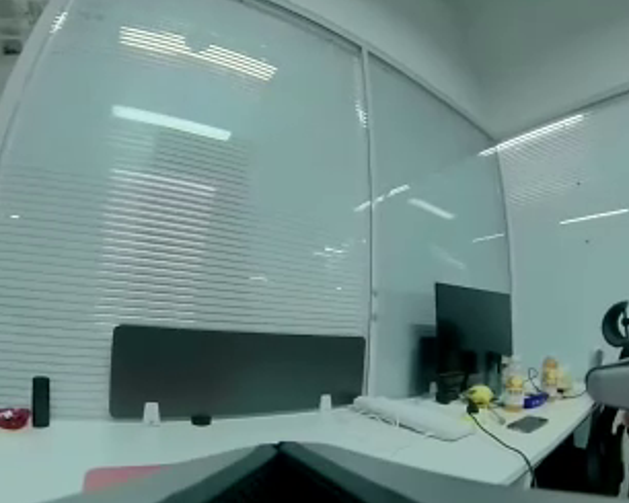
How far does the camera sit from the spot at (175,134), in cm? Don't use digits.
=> eighty-five centimetres
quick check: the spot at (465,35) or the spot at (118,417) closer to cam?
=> the spot at (118,417)
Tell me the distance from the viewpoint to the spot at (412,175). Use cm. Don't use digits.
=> one hundred forty-two centimetres
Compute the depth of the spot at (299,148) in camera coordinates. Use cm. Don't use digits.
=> one hundred nine centimetres
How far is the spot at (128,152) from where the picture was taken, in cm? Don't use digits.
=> seventy-seven centimetres
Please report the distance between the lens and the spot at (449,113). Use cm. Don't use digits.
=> one hundred seventy-six centimetres
